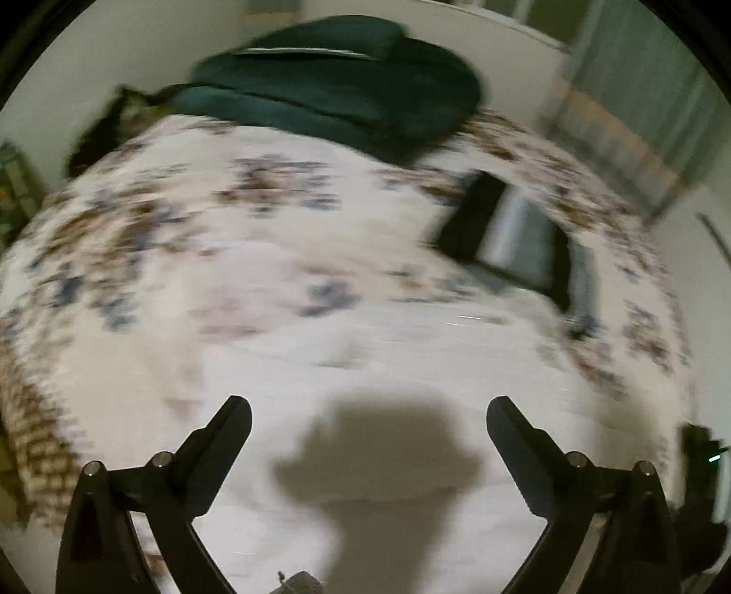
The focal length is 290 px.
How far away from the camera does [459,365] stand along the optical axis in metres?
0.314

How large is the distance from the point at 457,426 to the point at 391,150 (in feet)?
1.623

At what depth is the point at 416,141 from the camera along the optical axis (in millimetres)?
493

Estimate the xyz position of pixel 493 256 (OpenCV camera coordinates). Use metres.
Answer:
(0.190, -0.062, 0.387)

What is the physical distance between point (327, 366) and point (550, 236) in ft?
1.506

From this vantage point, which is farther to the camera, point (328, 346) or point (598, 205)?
point (598, 205)

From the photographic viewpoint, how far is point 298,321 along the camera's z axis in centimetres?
31.3

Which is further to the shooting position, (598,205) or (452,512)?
(598,205)

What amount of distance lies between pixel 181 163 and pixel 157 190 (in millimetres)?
93

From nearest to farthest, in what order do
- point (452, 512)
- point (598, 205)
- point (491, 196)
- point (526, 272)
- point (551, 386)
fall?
point (452, 512)
point (551, 386)
point (526, 272)
point (491, 196)
point (598, 205)

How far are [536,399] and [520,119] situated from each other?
1.331 metres

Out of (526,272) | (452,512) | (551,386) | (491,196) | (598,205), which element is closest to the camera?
(452,512)

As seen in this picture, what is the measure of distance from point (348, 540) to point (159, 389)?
0.243 meters

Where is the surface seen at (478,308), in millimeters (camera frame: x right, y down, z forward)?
(155, 14, 365)

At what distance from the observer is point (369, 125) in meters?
0.492

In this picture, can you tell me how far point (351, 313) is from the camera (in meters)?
0.329

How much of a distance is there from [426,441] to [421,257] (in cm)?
25.3

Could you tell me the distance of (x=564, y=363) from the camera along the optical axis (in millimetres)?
340

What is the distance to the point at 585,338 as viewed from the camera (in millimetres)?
377

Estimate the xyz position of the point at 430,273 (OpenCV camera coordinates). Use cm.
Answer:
(9.1, -3.3, 38.8)

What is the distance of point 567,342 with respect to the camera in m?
0.363

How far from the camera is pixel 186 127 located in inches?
21.03
